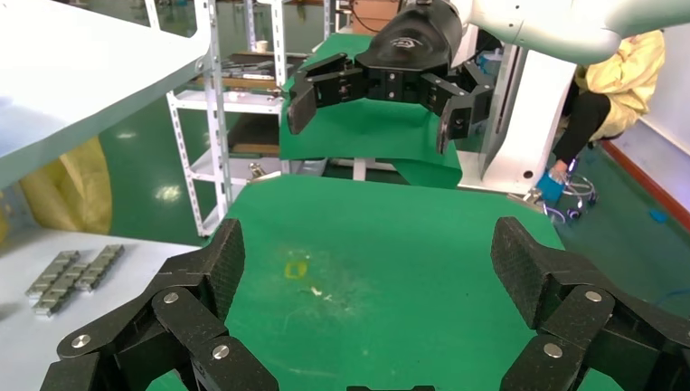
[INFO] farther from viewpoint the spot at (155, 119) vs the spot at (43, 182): the spot at (155, 119)
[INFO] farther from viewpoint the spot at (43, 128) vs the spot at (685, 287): the spot at (685, 287)
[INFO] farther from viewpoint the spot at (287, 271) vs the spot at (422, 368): the spot at (287, 271)
